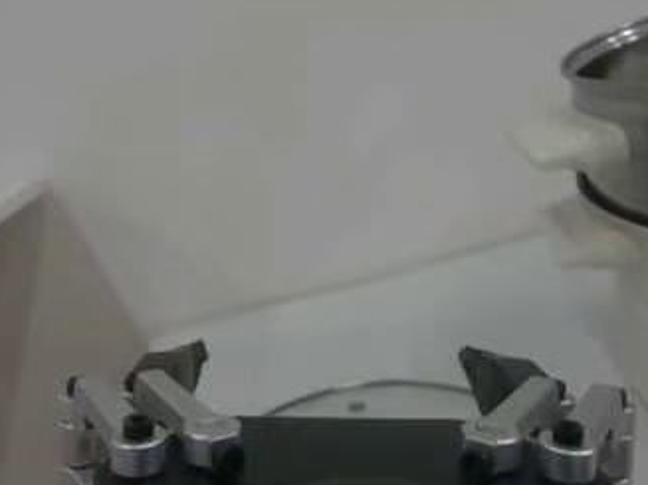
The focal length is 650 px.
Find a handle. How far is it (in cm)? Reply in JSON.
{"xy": [569, 141], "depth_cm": 34.0}
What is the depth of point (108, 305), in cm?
73.4
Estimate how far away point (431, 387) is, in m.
0.486
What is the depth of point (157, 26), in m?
0.642
